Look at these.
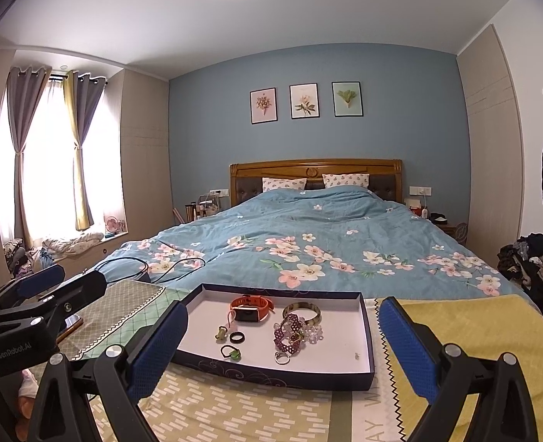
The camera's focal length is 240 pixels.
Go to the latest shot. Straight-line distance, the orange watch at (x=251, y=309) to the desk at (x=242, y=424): 0.2 meters.
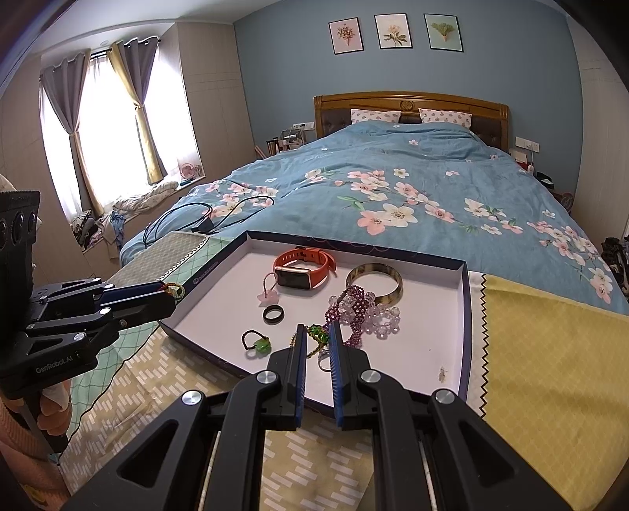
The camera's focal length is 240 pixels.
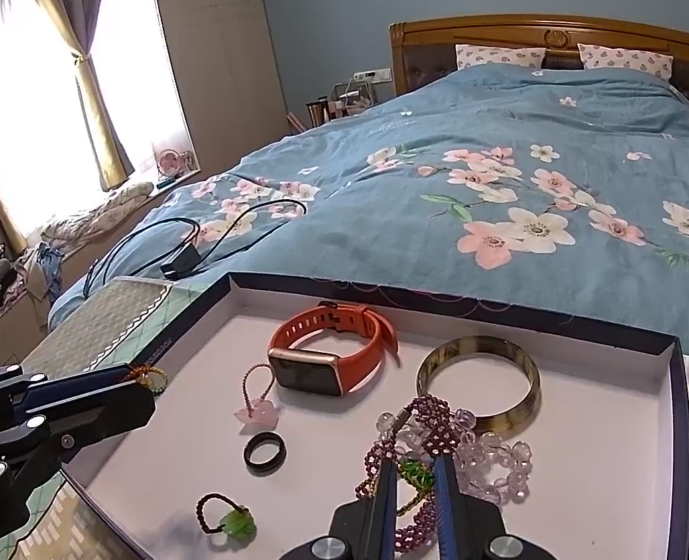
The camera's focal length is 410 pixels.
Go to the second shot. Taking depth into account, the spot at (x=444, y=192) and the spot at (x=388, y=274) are 0.6 meters apart.
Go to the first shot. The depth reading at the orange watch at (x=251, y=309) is 0.4 meters.
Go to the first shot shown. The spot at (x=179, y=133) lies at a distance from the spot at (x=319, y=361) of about 3.1 meters.
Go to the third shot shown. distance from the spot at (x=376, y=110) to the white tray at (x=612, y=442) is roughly 1.6 meters
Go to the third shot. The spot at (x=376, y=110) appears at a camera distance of 1.5 meters.
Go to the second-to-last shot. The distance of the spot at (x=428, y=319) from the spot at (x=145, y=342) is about 0.3 meters.
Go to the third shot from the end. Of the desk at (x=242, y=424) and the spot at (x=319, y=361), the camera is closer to the desk at (x=242, y=424).
